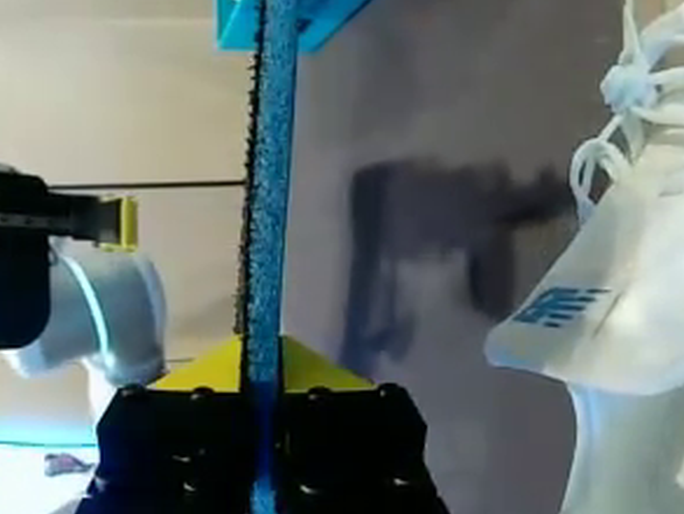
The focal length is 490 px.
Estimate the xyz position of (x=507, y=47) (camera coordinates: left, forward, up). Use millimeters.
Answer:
(-125, 318, 143)

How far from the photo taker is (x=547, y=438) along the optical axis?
0.318 m

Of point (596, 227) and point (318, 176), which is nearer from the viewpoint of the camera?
point (596, 227)

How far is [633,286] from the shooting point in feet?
0.337

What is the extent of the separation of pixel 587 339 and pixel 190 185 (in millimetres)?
1588

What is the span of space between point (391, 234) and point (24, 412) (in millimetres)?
1873

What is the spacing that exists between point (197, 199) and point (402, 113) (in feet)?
4.081

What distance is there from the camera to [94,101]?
144.4 centimetres

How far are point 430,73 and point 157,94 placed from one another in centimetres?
139.1

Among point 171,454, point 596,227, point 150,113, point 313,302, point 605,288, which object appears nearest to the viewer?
point 171,454

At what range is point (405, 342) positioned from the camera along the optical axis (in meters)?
0.508

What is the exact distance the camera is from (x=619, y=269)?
0.361 ft

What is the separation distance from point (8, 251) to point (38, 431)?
74.84 inches

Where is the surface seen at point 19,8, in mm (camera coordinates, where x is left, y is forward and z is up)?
(1155, 1322, 864)

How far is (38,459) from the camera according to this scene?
5.301 feet

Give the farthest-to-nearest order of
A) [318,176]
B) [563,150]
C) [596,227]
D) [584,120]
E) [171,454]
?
[318,176]
[563,150]
[584,120]
[596,227]
[171,454]

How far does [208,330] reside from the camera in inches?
70.30

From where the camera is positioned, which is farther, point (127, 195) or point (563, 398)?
point (127, 195)

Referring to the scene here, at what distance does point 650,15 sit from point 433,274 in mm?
322

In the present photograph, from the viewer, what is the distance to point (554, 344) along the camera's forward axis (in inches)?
4.28

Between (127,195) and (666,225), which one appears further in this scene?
(127,195)

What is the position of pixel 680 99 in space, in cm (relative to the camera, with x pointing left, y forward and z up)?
(-11.5, 12.9, 4.4)

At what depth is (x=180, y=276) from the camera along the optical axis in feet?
5.405
